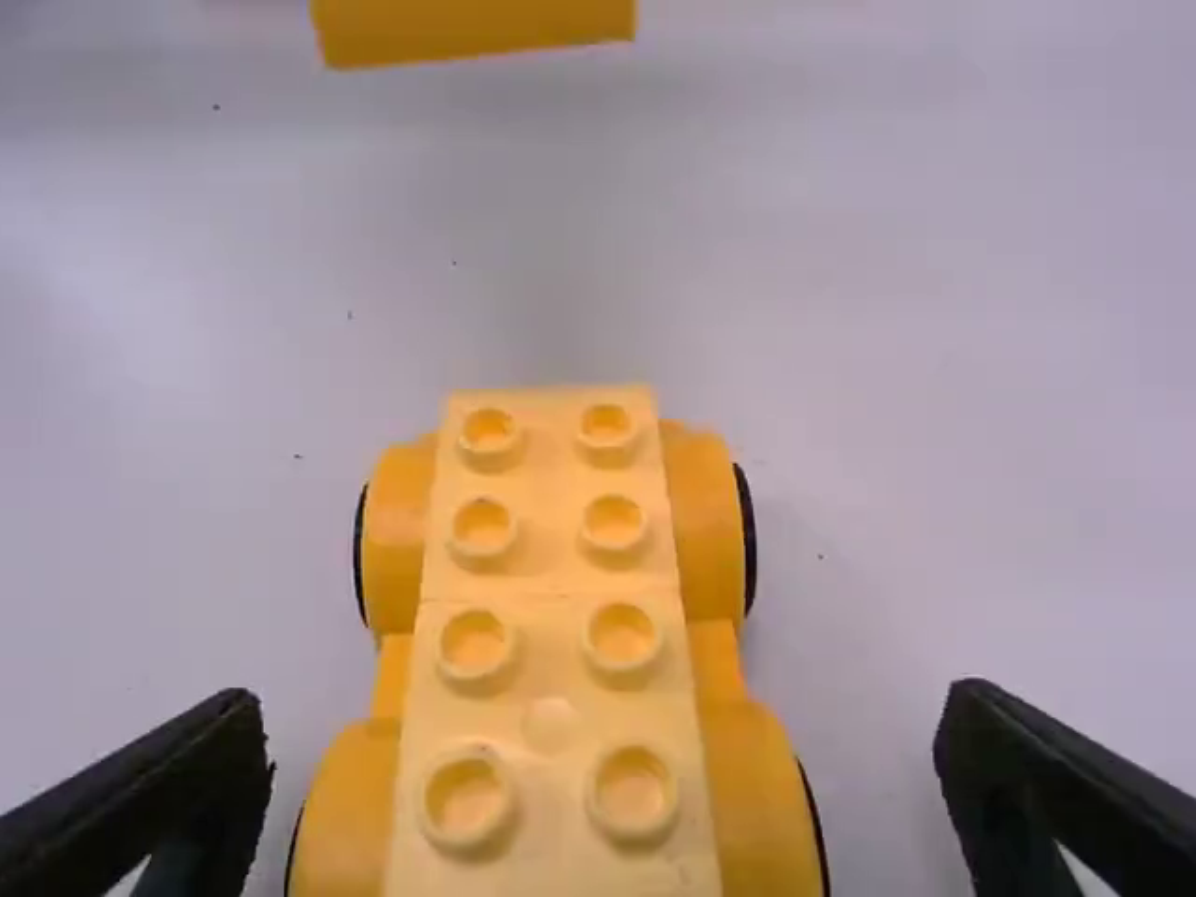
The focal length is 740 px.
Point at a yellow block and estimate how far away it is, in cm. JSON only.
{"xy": [554, 757], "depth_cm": 7.5}
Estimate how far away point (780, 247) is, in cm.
20.5
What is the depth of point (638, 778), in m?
0.074
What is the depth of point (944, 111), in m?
0.263
